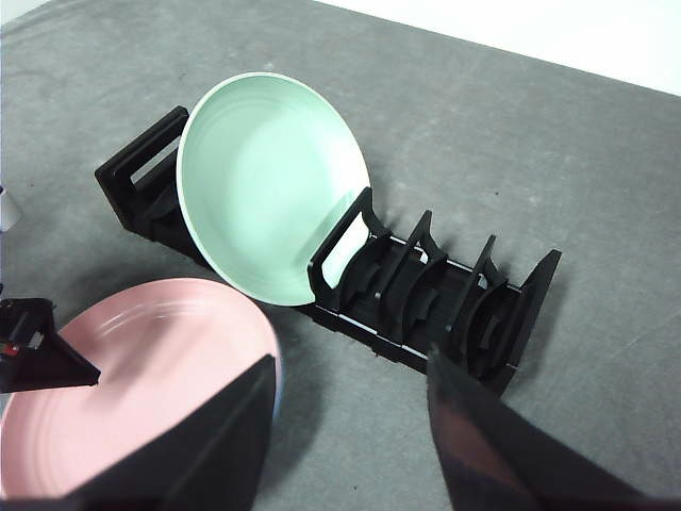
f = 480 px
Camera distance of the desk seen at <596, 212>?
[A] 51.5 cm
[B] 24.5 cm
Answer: [A]
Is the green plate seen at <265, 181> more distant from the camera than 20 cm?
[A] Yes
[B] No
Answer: [A]
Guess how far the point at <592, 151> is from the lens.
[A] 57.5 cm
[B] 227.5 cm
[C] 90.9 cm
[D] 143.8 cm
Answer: [A]
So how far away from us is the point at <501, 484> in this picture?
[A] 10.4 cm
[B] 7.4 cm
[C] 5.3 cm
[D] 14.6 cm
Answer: [B]
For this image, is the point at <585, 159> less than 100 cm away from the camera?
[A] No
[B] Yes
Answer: [B]
